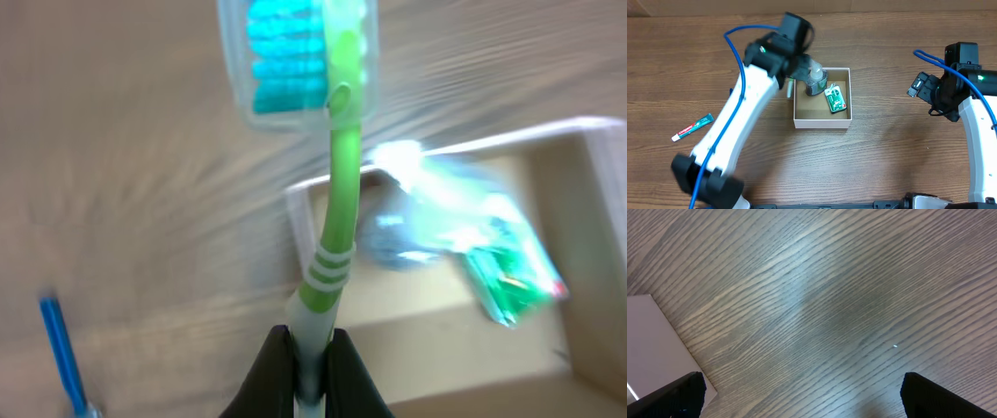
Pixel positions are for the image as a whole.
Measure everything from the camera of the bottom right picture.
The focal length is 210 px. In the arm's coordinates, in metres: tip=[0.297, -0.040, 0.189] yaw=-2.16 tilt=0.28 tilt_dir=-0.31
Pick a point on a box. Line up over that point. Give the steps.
Box: at (636, 341)
Where the gripper would land: (812, 310)
Gap right in the image ≈ -0.213 m
Gap up in the image ≈ -0.033 m
Image right, in the arm's axes = (cos(yaw), sin(yaw)) = (cos(-2.16), sin(-2.16)) = (-0.556, -0.831)
Image up, in the arm's axes = (-sin(yaw), cos(yaw)) = (0.831, -0.556)
Move = gap right * image right + gap up * image up = -0.213 * (-0.556, -0.831) + (-0.033) * (0.831, -0.556) = (0.091, 0.195) m
Target = tip + move = (0.297, -0.040) + (0.091, 0.195) = (0.388, 0.155) m
Distance to move = sqrt(0.091^2 + 0.195^2) = 0.215 m
Already lined up (within 0.02 m)? 0.215 >= 0.02, so no
